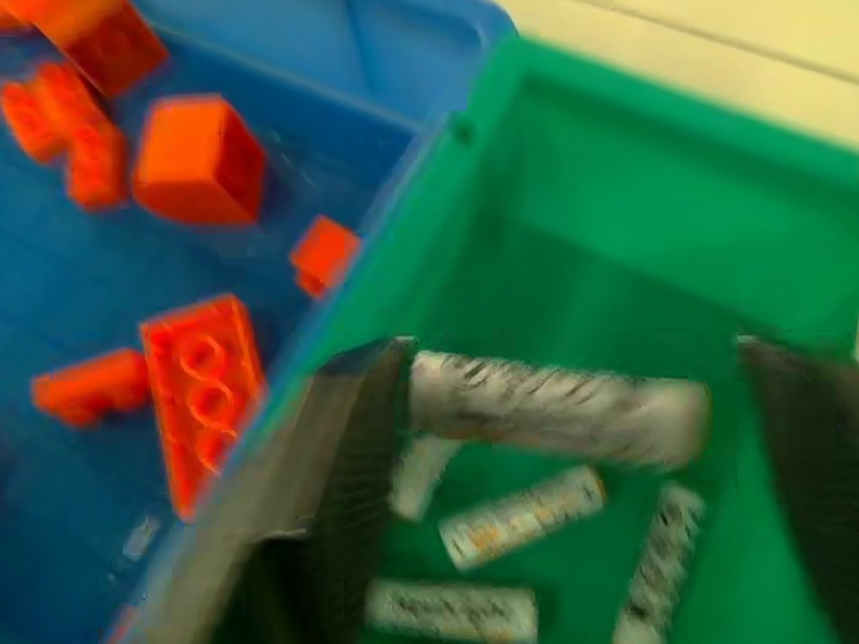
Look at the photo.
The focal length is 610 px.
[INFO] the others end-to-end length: 5.0 cm
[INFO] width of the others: 1.4 cm
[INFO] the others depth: 18.0 cm
